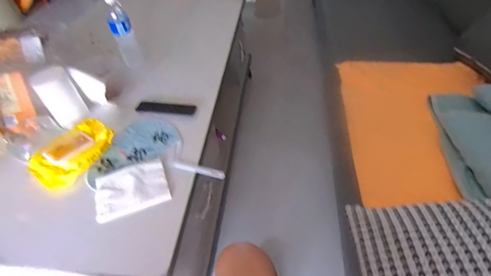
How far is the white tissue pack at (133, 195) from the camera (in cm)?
61.8
